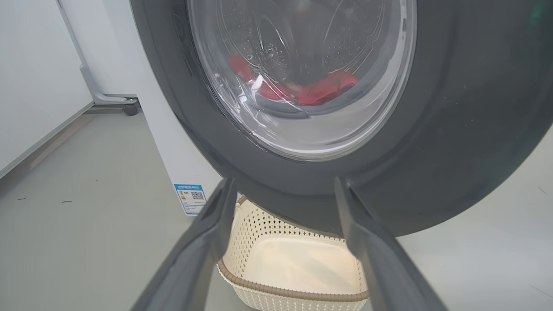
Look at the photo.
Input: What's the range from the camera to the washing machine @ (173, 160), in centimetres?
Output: 50.8 centimetres
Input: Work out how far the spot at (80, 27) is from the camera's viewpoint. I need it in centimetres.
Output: 82.0 centimetres
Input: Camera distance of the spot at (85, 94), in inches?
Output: 36.5 inches
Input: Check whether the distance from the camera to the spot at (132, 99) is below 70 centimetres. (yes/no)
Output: No
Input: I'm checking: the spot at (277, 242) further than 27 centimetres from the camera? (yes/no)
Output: Yes
